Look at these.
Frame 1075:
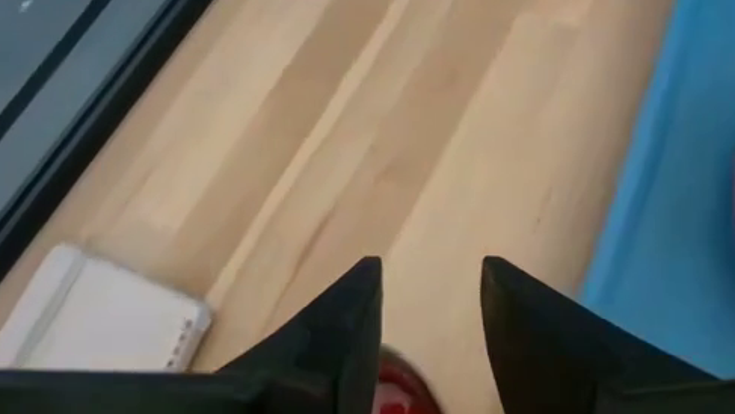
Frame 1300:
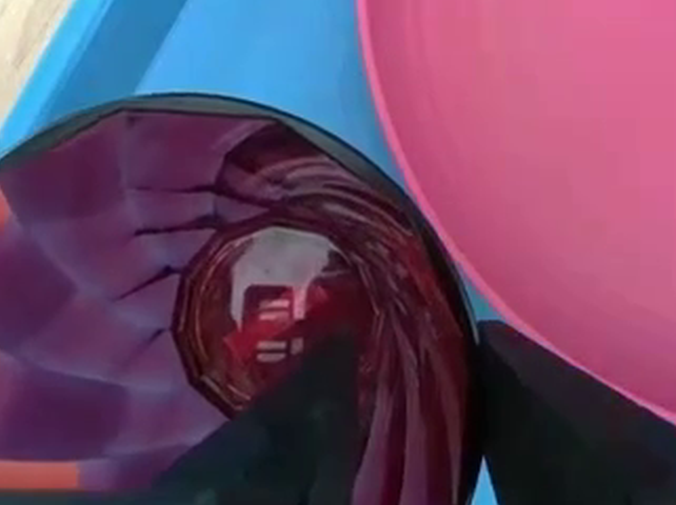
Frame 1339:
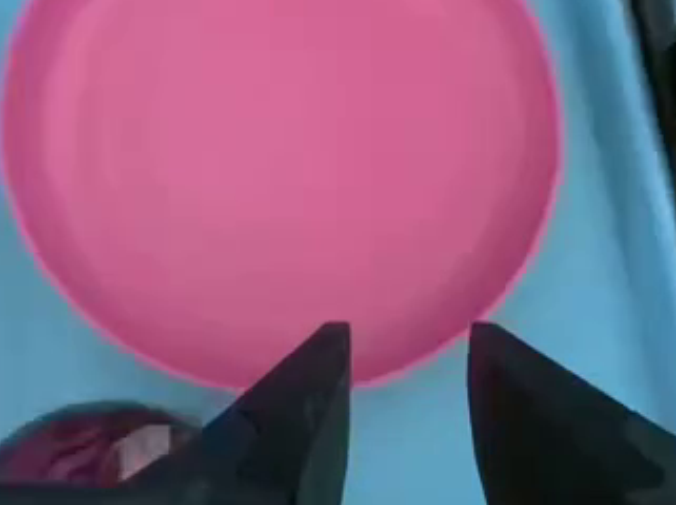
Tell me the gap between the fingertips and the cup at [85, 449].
159 mm
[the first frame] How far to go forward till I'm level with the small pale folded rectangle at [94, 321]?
177 mm
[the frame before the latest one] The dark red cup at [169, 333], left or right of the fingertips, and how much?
Left by 38 mm
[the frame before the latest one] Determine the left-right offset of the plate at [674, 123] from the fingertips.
Right by 93 mm
